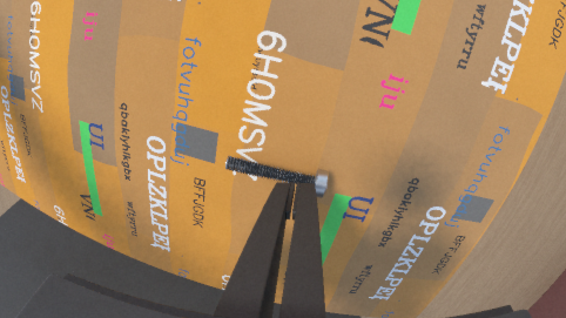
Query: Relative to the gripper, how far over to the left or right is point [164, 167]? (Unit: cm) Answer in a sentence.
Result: The TCP must translate sideways to align with point [164, 167], by 8.3 centimeters to the left.
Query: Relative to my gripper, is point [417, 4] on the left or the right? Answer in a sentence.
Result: To bring the tool in line with point [417, 4], nudge it right.
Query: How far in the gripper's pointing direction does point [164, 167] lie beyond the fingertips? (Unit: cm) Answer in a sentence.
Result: Along where the gripper points, the separation between its tips and point [164, 167] is 2.3 centimeters.
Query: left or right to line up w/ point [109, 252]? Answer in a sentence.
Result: From the hand's current position, point [109, 252] is to the left.
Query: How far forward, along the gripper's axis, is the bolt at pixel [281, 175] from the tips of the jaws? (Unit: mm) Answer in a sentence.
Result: Measured along the approach axis, the fingertips are short of the bolt at pixel [281, 175] by 13 millimeters.
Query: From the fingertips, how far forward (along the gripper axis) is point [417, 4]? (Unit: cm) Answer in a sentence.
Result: Along the gripper's pointing direction, point [417, 4] lies ahead of the fingertips by 1.8 centimeters.
